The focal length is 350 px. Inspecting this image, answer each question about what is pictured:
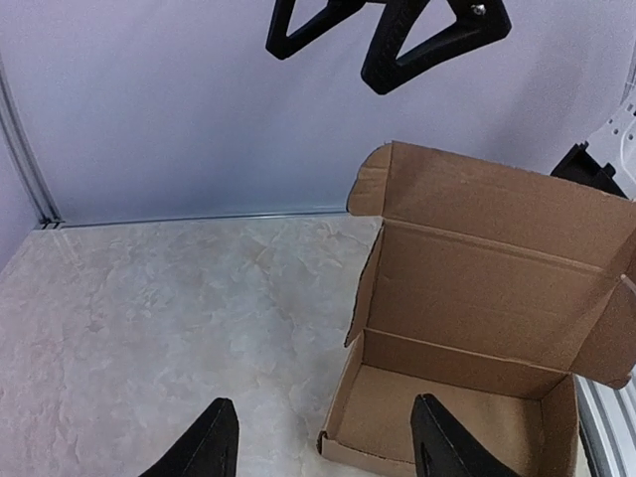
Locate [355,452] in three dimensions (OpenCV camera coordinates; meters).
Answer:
(0.023, 0.134, 0.192)

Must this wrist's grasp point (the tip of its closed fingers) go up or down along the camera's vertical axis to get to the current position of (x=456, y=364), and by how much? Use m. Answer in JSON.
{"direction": "down", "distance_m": 0.047}

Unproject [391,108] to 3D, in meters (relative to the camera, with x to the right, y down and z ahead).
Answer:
(0.093, -0.169, 0.428)

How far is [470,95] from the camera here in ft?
1.361

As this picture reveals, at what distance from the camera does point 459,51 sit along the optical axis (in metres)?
0.134

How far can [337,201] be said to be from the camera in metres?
0.488

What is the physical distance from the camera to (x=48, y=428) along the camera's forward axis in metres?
0.222

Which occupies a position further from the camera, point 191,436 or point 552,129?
point 552,129

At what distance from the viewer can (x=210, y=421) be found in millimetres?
77

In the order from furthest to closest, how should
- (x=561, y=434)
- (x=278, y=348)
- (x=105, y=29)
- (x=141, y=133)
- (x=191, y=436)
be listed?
1. (x=141, y=133)
2. (x=105, y=29)
3. (x=278, y=348)
4. (x=561, y=434)
5. (x=191, y=436)

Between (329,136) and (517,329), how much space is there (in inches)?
13.17

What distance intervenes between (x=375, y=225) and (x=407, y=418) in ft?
0.806

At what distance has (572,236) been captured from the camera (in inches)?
6.75

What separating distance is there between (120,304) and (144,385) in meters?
0.111

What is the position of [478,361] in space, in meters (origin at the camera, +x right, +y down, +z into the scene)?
(0.122, 0.093, 0.239)

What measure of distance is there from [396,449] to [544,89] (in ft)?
1.605

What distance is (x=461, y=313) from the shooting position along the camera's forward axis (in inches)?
8.81

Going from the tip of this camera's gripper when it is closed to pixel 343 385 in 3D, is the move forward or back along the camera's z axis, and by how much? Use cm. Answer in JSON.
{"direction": "forward", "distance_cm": 13.9}

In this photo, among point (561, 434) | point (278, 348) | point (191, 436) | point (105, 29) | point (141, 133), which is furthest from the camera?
point (141, 133)

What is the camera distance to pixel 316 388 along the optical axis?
27.4 centimetres

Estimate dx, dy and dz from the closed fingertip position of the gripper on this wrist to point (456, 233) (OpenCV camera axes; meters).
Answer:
(0.081, -0.054, 0.104)

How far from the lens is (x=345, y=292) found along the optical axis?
35.2 cm

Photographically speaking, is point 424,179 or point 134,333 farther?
point 134,333

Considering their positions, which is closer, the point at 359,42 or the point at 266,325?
the point at 266,325

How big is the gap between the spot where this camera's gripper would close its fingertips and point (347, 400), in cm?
18.3

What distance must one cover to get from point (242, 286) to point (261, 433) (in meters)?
0.160

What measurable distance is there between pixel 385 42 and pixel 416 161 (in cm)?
7.9
